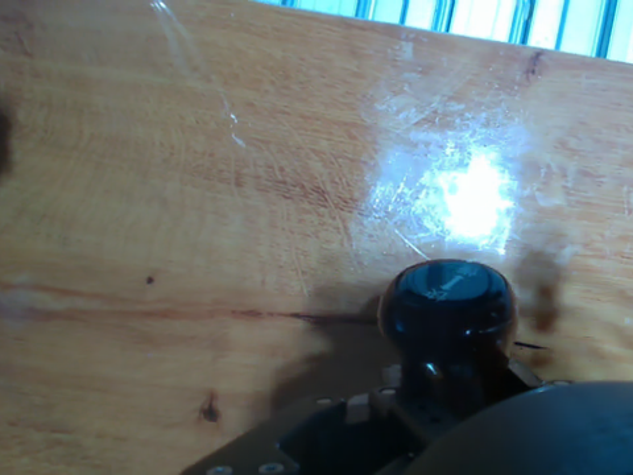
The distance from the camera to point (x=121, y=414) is 36.7 cm.
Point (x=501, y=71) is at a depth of 33.9 cm.
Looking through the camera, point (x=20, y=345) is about 37.7 cm away.
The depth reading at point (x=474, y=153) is 34.0 cm.
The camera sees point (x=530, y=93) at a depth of 33.6 cm.
